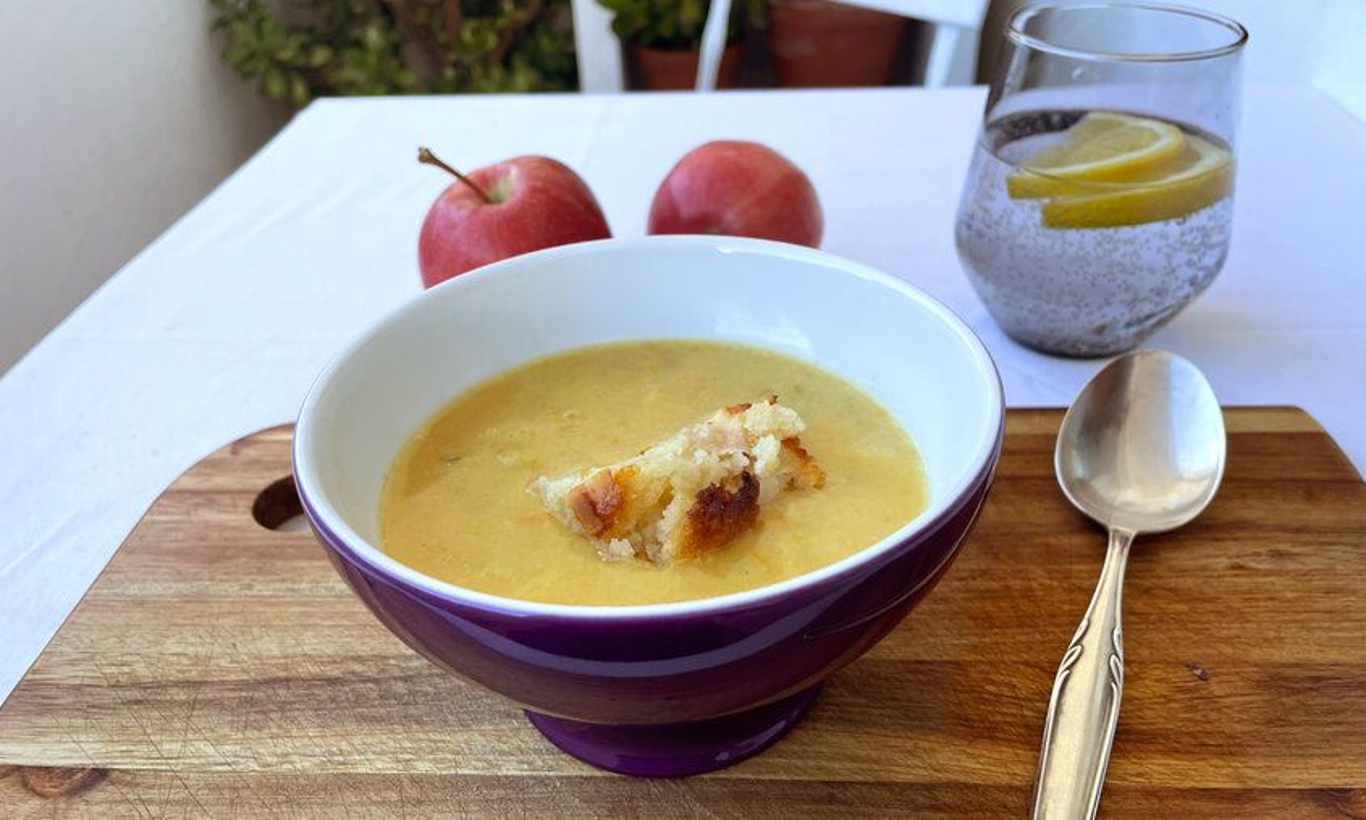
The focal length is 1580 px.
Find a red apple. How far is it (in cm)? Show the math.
Location: (505, 215)
Endpoints: (417, 236), (592, 193)
Size in pixels = √((592 − 417)² + (236 − 193)²) = 180 px
True size ≈ 5.6 cm
Distance = focal length × true size / size in pixels = 1580 × 5.6 / 180 = 49.2 cm
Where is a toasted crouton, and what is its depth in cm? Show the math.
Location: (686, 484)
Endpoints: (566, 526), (802, 448)
Size in pixels = √((802 − 566)² + (526 − 448)²) = 249 px
True size ≈ 5.3 cm
Distance = focal length × true size / size in pixels = 1580 × 5.3 / 249 = 33.6 cm
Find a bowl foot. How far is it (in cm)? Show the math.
Location: (676, 739)
Endpoints: (553, 743), (796, 723)
Size in pixels = √((796 − 553)² + (743 − 723)²) = 244 px
True size ≈ 5.1 cm
Distance = focal length × true size / size in pixels = 1580 × 5.1 / 244 = 33.0 cm
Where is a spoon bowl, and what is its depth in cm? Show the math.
Location: (1143, 443)
Endpoints: (1108, 526), (1179, 356)
Size in pixels = √((1179 − 1108)² + (526 − 356)²) = 184 px
True size ≈ 4.8 cm
Distance = focal length × true size / size in pixels = 1580 × 4.8 / 184 = 41.2 cm
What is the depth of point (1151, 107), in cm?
44.7
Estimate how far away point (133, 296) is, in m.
0.53
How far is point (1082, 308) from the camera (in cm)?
45.3
